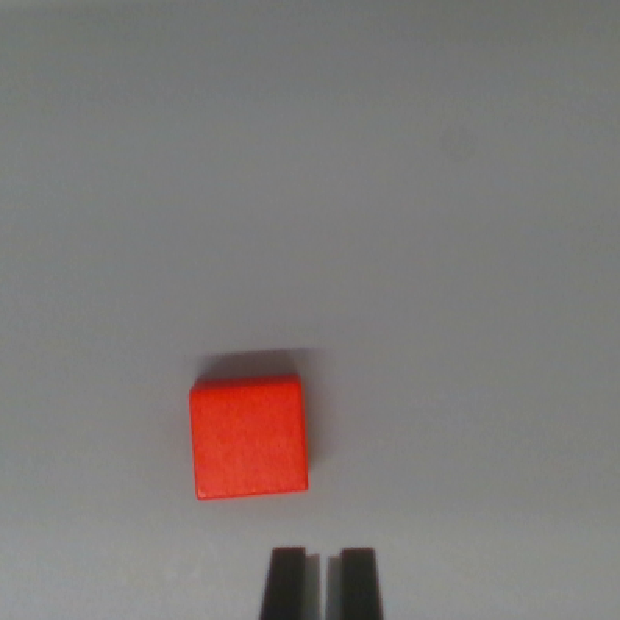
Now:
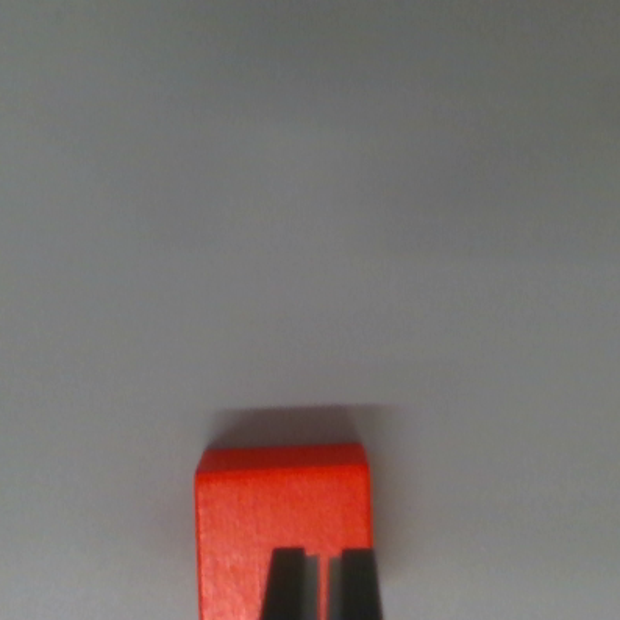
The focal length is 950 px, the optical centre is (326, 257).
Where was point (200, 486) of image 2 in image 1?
[193, 403]
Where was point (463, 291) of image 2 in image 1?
[360, 270]
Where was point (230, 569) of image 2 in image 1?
[214, 458]
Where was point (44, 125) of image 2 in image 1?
[79, 173]
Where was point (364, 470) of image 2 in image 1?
[299, 390]
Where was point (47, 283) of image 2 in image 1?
[85, 277]
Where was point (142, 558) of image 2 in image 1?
[156, 457]
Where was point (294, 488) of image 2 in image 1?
[253, 400]
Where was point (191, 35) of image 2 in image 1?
[173, 110]
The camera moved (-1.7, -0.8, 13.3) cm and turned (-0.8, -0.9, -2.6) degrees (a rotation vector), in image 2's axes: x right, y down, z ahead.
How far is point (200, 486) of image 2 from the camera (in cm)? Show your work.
Same point in image 1: (193, 403)
Lens distortion: small
With the camera's turn undone = (193, 403) rotated by (0.8, 0.9, 2.6) degrees = (202, 383)
Disparity in y = 383 - 486 = -103 px
Pixels from centre = 383 - 257 = 126 px
Depth = (focal length · move down - pixels from centre · move ahead) / disparity = (950 · (-0.8) - 126 · 13.3) / (-103) = (-760 - 1675.8) / (-103) = -2435.8 / (-103) = 23.6 cm
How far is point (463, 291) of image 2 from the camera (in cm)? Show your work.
Same point in image 1: (360, 270)
Lens distortion: small
With the camera's turn undone = (360, 270) rotated by (0.8, 0.9, 2.6) degrees = (375, 259)
Disparity in x = 375 - 463 = -88 px
Pixels from centre = 375 - 326 = 49 px
Depth = (focal length · move right - pixels from centre · move ahead) / disparity = (950 · (-1.7) - 49 · 13.3) / (-88) = (-1615 - 651.7) / (-88) = -2266.7 / (-88) = 25.8 cm
